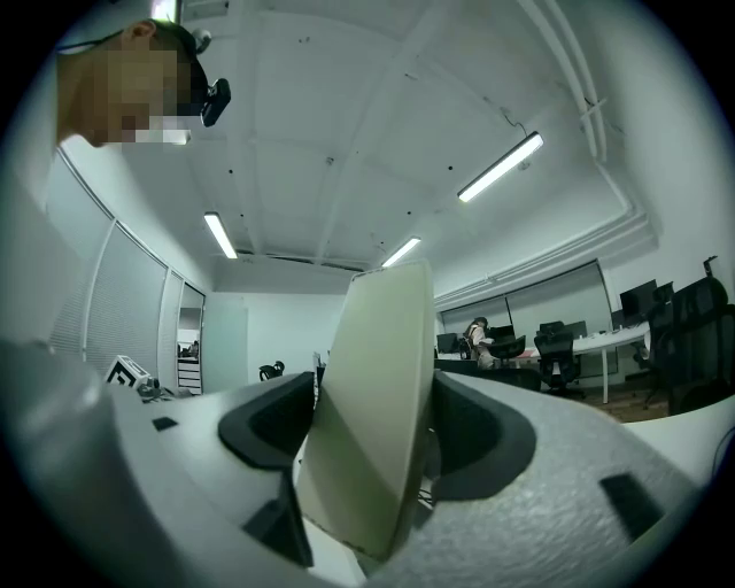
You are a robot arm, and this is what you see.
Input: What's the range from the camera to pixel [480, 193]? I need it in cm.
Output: 241.0 cm
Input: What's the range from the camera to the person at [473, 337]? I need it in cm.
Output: 230.8 cm
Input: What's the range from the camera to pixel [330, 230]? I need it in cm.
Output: 316.2 cm
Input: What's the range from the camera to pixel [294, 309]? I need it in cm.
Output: 381.7 cm
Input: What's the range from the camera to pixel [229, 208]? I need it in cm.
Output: 250.3 cm
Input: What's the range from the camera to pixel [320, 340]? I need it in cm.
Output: 379.7 cm
